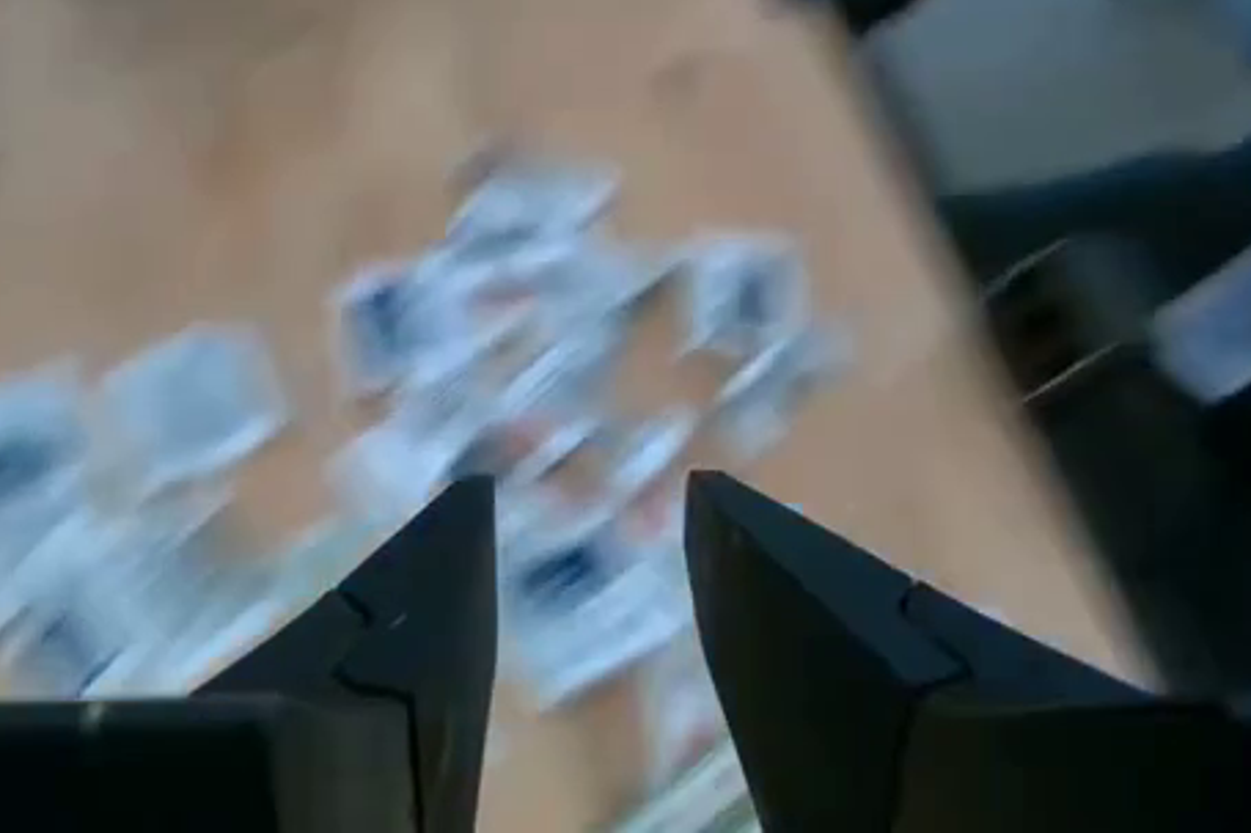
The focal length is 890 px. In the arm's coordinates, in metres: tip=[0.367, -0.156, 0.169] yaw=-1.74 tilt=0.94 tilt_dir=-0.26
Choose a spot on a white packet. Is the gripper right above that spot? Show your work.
White packet: pixel (193, 394)
Where the gripper would land: (469, 746)
Error right in the picture ≈ -0.095 m
Error up in the picture ≈ 0.107 m
Picture right, in the arm's axes = (cos(yaw), sin(yaw)) = (cos(-1.74), sin(-1.74)) = (-0.168, -0.986)
Picture up, in the arm's axes = (-sin(yaw), cos(yaw)) = (0.986, -0.168)
Move = error right · picture right + error up · picture up = -0.095 · (-0.168, -0.986) + 0.107 · (0.986, -0.168) = (0.121, 0.076) m
New position = tip + move = (0.367, -0.156) + (0.121, 0.076) = (0.488, -0.080) m
Distance to move = √(0.121² + 0.076²) = 0.143 m
Lined up (within 0.02 m)? 0.143 ≥ 0.02, so no
